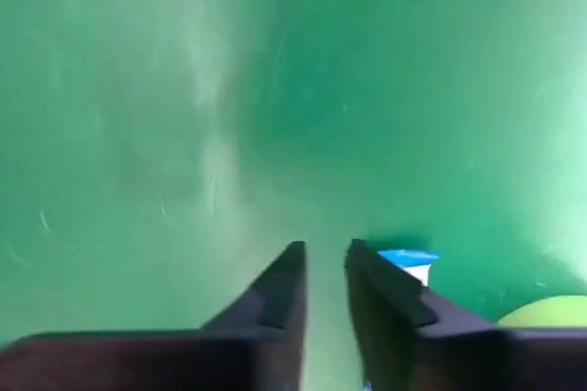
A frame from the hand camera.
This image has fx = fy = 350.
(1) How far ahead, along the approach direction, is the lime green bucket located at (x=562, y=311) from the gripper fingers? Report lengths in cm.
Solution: 5.1 centimetres.
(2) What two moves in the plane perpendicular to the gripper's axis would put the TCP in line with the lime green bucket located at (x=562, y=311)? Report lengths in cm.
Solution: Right by 12.5 centimetres, then down by 6.2 centimetres.
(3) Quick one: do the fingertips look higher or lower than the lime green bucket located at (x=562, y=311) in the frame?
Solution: Higher.
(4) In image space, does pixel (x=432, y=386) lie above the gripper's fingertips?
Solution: No.
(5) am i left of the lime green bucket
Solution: Yes.
